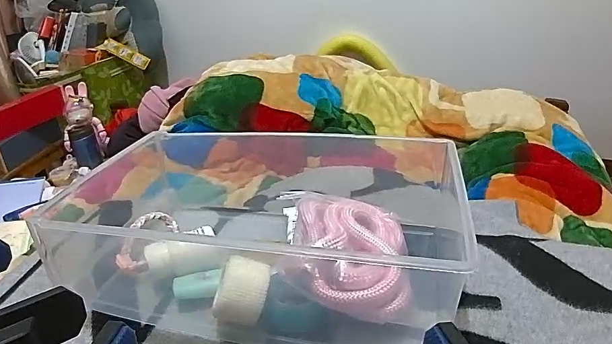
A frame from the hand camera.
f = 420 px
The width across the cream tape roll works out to 25 millimeters.
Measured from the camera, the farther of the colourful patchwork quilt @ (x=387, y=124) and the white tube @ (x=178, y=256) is the colourful patchwork quilt.
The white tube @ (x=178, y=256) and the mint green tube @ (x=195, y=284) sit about 19 millimeters from each other.
